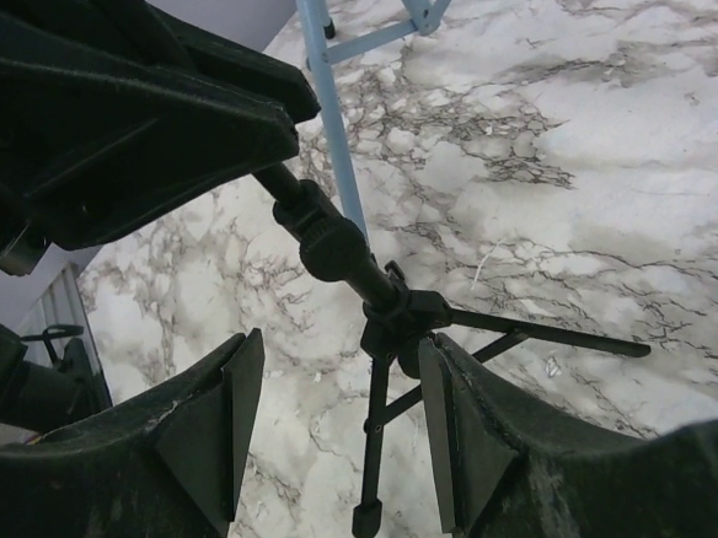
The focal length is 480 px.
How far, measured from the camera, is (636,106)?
0.300 m

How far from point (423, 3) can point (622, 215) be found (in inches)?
9.20

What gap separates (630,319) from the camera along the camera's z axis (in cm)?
24.1

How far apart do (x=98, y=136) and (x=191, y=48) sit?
0.035 m

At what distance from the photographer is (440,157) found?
378 millimetres

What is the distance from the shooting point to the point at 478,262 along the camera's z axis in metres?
0.310

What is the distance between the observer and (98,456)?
2.39 inches

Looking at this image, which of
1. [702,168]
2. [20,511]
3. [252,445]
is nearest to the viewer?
[20,511]

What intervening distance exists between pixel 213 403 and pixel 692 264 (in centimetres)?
24.1

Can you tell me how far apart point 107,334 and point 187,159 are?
489mm

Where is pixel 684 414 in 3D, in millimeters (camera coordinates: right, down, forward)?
(144, 64, 208)

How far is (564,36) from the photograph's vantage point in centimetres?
36.6

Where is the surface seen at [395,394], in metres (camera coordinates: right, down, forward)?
(0.022, 0.078, 0.297)

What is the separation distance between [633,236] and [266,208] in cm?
33.5

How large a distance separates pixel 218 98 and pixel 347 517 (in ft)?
0.795

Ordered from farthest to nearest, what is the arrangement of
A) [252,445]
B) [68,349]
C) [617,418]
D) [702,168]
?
[68,349], [252,445], [702,168], [617,418]

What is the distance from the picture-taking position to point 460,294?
306mm

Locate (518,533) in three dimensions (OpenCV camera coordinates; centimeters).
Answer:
(2.2, 3.6, 6.4)

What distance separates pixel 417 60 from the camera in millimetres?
463

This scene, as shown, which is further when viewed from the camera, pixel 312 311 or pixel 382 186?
pixel 382 186

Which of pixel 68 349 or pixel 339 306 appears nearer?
pixel 339 306

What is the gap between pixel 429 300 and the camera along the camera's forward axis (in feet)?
0.704

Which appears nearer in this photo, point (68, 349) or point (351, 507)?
point (351, 507)
